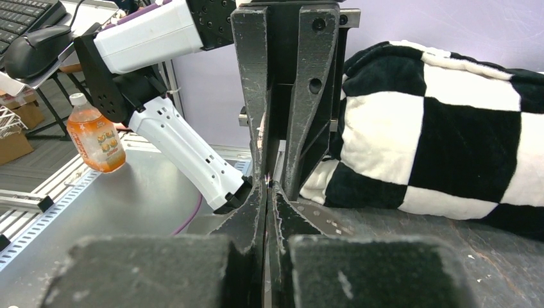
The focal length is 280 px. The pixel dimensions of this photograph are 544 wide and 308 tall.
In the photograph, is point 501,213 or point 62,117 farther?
point 62,117

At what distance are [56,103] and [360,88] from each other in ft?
9.734

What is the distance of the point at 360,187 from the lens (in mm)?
537

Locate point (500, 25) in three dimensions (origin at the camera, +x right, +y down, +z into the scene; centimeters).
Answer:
(42.7, -24.0, 51.2)

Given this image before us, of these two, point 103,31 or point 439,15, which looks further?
point 439,15

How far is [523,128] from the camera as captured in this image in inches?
17.05

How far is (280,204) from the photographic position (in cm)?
10.6

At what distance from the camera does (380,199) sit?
533 millimetres

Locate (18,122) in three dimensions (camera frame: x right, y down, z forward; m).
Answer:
(-1.965, -0.251, 2.147)

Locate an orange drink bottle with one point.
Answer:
(95, 136)

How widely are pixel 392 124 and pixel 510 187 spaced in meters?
0.212

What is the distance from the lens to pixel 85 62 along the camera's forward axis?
0.371 metres

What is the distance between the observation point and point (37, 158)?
2126 mm

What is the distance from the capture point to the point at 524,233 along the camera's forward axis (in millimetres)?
527

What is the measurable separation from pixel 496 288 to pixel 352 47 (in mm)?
513

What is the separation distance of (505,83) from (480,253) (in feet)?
1.013

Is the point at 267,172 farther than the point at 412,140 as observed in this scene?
No

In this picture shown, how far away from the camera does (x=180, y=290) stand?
0.097ft
